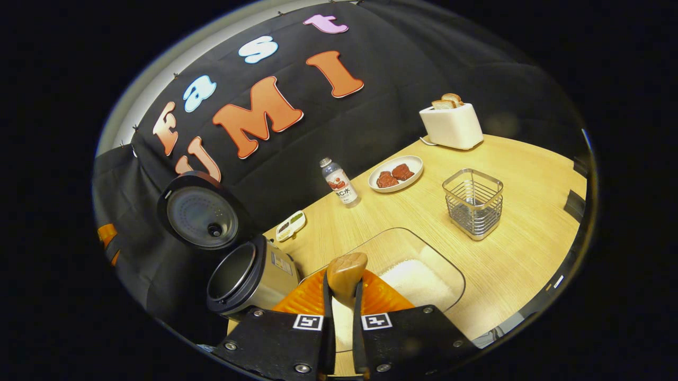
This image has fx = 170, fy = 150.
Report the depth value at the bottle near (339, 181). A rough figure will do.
51 cm from the camera.

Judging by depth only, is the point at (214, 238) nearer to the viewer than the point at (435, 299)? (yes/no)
No

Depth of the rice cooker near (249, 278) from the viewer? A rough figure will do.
Approximately 23 cm.

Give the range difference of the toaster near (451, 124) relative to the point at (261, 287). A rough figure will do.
The toaster near (451, 124) is 16 cm farther back.

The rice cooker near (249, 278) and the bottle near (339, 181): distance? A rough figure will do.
Around 38 cm.

